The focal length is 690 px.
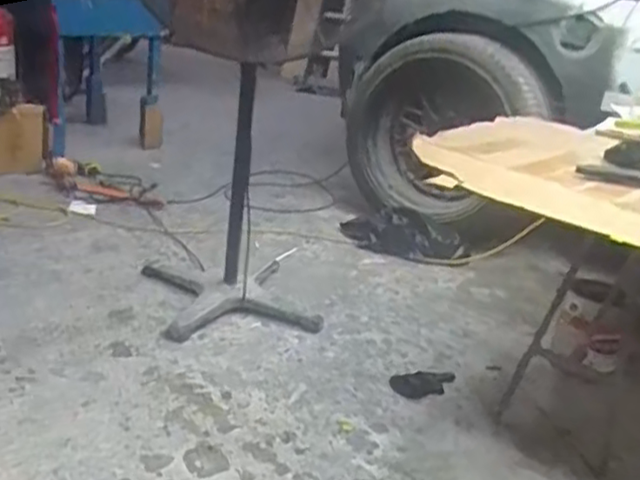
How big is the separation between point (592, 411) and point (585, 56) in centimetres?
130.2

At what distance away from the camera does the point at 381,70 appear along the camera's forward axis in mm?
2660

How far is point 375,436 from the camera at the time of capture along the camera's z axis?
1371 millimetres

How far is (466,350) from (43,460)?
41.14 inches

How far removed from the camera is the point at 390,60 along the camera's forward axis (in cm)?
256.2

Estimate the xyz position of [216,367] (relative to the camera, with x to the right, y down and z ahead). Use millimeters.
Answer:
(-228, 282, 1512)

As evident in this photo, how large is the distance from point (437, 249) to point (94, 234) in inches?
43.65

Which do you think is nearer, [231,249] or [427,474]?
[427,474]

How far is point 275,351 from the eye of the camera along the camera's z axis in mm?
1629

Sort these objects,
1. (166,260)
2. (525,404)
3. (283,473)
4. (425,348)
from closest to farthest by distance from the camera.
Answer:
(283,473) → (525,404) → (425,348) → (166,260)

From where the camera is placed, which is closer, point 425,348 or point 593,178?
point 593,178

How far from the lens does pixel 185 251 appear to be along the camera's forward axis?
2099mm

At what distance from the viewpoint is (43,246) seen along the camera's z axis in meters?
1.821

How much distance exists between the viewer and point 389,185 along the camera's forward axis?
2659 mm

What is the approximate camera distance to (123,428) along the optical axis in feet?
4.157

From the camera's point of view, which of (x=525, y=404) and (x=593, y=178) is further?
(x=525, y=404)

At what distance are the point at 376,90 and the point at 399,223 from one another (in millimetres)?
667

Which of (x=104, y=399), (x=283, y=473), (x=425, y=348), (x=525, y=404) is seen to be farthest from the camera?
(x=425, y=348)

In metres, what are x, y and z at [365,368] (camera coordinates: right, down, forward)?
(0.108, 0.304, 1.640)

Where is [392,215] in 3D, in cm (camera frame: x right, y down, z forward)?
(24.9, -8.5, 238.4)

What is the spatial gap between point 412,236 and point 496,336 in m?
0.551

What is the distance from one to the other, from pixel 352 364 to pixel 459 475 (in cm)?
41.3

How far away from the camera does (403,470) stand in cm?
128.5
